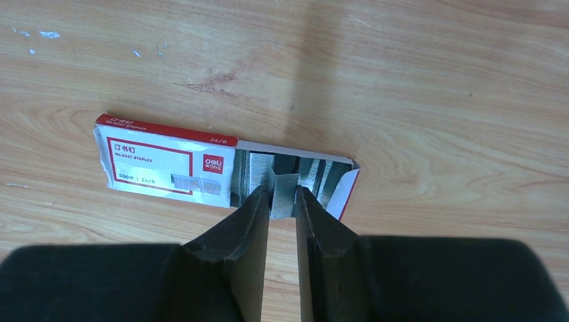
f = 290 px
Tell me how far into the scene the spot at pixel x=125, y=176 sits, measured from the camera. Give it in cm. 14.9 centimeters
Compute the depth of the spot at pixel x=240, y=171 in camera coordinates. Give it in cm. 14.5 centimeters
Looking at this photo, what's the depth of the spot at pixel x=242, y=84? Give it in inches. 5.2 inches
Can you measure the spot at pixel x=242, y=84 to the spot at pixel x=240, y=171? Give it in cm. 4.3 centimeters
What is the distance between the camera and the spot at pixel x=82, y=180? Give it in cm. 16.7 centimeters
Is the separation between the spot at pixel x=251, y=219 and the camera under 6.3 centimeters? No
